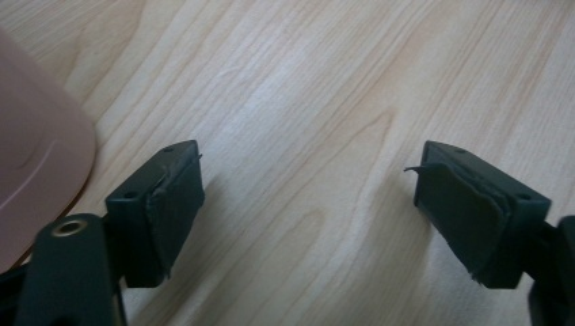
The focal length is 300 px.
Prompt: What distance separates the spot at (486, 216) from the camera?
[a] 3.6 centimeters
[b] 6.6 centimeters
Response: [b] 6.6 centimeters

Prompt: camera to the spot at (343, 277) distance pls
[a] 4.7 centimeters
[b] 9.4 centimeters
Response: [b] 9.4 centimeters

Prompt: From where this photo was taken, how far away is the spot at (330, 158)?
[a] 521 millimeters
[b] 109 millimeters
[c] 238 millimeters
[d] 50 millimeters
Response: [b] 109 millimeters

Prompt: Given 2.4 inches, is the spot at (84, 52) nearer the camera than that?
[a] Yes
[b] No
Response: [b] No

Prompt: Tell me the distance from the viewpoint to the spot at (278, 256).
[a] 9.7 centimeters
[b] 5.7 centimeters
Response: [a] 9.7 centimeters

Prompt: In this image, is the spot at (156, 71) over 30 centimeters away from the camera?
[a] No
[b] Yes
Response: [a] No

